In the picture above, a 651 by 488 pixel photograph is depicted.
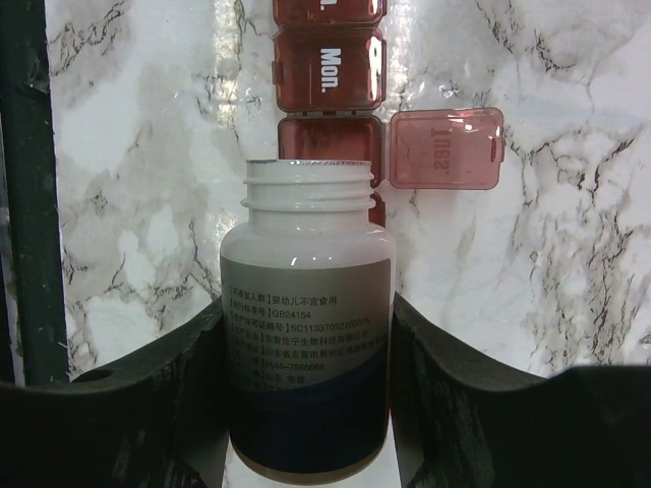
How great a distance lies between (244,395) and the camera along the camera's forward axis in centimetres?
10.8

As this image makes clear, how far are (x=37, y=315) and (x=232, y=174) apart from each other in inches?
4.86

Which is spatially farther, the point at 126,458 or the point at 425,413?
the point at 425,413

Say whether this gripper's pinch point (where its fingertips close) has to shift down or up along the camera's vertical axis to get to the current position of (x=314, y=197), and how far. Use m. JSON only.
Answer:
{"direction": "up", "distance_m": 0.032}

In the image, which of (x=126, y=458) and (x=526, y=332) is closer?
(x=126, y=458)

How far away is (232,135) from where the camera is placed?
16.9 cm

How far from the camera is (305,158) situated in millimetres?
152

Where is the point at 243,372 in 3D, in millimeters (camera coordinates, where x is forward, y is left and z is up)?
(107, 23, -34)

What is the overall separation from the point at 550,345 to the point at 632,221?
0.066m

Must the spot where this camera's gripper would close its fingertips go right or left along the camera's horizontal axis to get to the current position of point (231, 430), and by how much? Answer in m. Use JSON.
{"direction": "left", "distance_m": 0.023}

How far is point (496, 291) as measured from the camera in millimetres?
182

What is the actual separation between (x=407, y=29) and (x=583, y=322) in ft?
0.500

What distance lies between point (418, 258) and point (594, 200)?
0.262 feet

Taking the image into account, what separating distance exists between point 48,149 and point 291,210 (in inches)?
6.08

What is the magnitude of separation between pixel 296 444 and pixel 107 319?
0.423 ft

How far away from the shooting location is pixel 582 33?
0.158 m

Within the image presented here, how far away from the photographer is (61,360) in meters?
0.195

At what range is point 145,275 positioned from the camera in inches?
7.18

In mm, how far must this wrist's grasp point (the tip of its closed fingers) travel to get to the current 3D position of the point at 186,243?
68

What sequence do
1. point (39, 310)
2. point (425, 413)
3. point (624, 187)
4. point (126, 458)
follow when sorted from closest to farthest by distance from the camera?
point (126, 458) < point (425, 413) < point (624, 187) < point (39, 310)

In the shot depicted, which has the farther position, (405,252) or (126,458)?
(405,252)

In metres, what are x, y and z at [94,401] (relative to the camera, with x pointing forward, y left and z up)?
(0.053, 0.032, -0.021)

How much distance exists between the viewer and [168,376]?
0.255 feet

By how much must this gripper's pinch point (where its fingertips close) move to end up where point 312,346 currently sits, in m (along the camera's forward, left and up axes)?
(-0.050, -0.002, -0.005)

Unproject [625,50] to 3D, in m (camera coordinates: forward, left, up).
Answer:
(0.159, -0.120, 0.079)

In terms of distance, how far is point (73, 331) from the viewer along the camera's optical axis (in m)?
0.189

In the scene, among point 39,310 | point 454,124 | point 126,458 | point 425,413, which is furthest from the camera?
point 39,310
